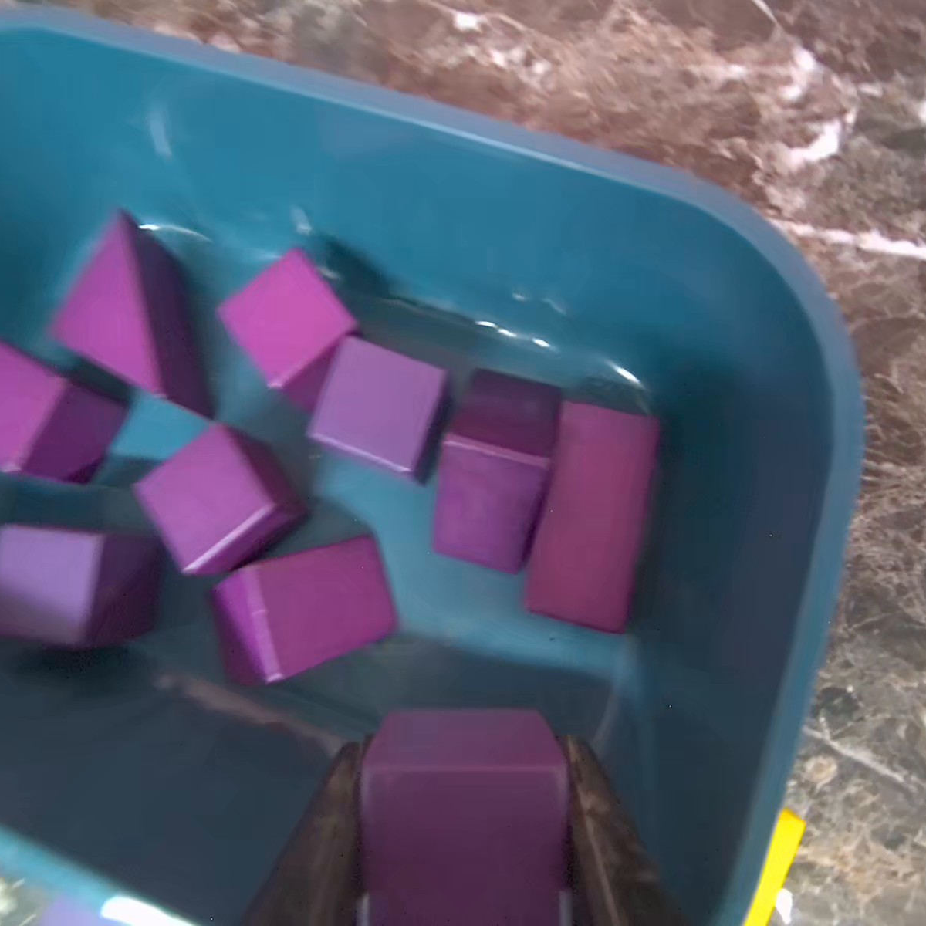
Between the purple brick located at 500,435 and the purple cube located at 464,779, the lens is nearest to the purple cube.
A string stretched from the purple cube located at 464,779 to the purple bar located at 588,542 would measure 8.1 cm.
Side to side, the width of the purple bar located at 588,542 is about 2.9 cm.
